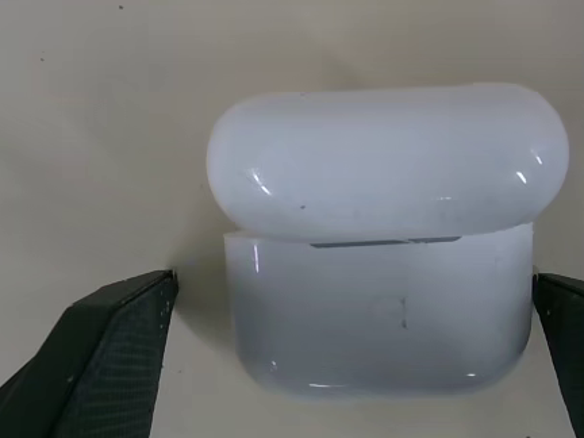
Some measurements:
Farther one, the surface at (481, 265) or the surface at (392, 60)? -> surface at (392, 60)
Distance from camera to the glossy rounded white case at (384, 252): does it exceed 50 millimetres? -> yes
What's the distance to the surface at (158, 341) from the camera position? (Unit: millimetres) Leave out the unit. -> 94
